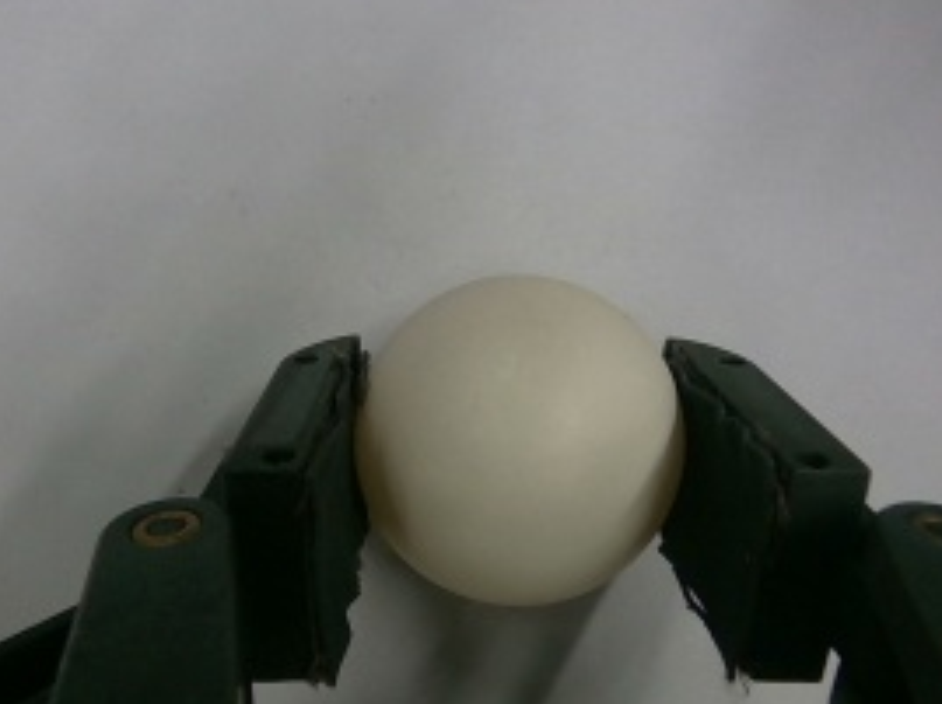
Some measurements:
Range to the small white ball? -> 69 mm.
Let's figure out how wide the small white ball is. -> 33 mm.
